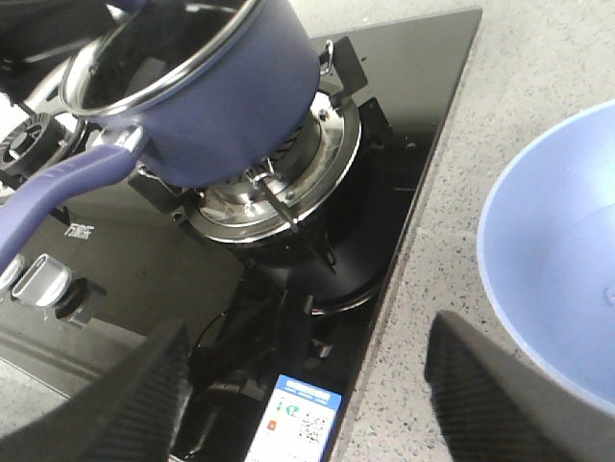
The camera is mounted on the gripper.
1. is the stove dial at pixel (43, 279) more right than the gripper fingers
No.
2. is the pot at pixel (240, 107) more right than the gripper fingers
No.
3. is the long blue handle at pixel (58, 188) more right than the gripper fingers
No.
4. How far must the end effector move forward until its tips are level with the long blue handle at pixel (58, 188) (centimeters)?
15.0 centimeters from the fingertips.
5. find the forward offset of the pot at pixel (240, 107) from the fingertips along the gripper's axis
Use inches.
Still 7.9 inches.
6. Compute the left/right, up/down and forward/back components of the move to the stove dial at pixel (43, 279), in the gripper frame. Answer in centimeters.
The gripper should go 24.3 centimeters left, 13.3 centimeters down and 29.6 centimeters forward.
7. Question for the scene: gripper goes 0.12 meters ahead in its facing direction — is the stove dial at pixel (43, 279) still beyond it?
Yes.
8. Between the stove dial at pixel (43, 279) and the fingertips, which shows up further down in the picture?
The fingertips are further down in the picture.
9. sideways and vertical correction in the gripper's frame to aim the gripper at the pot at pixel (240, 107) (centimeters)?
The in-plane displacement from the gripper axis to the pot at pixel (240, 107) amounts to 4.1 centimeters left and 3.4 centimeters up.
